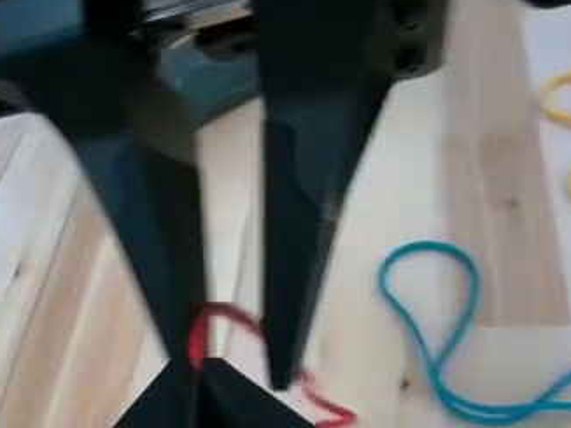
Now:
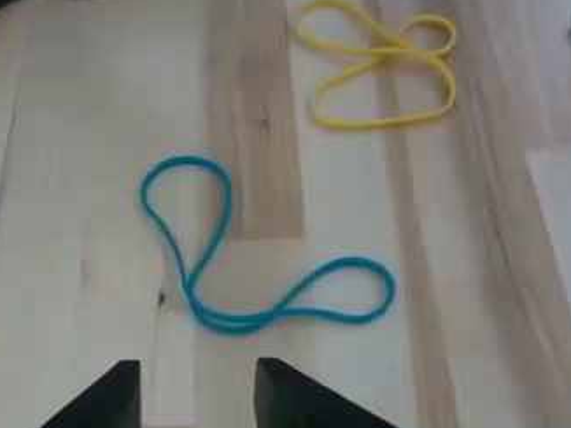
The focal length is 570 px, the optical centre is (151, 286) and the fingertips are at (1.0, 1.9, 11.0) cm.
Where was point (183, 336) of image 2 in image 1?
[430, 424]
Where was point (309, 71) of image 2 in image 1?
[565, 147]
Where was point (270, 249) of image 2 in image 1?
[528, 337]
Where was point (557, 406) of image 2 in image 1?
out of view
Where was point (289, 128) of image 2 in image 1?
[544, 209]
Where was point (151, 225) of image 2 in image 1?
[390, 309]
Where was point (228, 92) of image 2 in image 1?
[469, 175]
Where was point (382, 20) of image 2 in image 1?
out of view
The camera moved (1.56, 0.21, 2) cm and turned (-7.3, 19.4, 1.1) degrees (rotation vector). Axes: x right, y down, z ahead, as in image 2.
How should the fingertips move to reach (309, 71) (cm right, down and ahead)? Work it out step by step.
Match in image 1: (565, 147)
Lens distortion: small
Without the rotation = (565, 147) rotated by (7.3, -19.4, -1.1) degrees = (327, 90)
Parallax in y = 90 − 71 = 19 px
Pixels from centre = 90 − 286 = -196 px
Depth = (focal length × move down − pixels from centre × move ahead) / parallax = (570 × 0.21 − (-196) × 2) / 19 = (119.7 − (-392)) / 19 = 511.7 / 19 = 26.9 cm
Right of the camera = (x − centre x) × depth / focal length = (309 − 151) × 26.9 / 570 = 7.5 cm
Down from the camera = (y − centre y) × depth / focal length = (71 − 286) × 26.9 / 570 = -10.1 cm
Offset = (right, down, depth) − fingertips = (7.5, -10.1, 26.9) − (1.0, 1.9, 11.0) = (6.5, -12.0, 15.9) cm
Between the fingers? no
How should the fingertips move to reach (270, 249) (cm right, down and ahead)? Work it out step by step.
Match in image 1: (528, 337)
Lens distortion: small, but the shift is too small to rely on once the turn is undone
Depth by eye ≈ 22.4 cm
Right of the camera = (x − centre x) × depth / focal length = (270 − 151) × 22.4 / 570 = 4.7 cm
Down from the camera = (y − centre y) × depth / focal length = (249 − 286) × 22.4 / 570 = -1.5 cm
Offset = (right, down, depth) − fingertips = (4.7, -1.5, 22.4) − (1.0, 1.9, 11.0) = (3.7, -3.4, 11.4) cm
Between the fingers? no
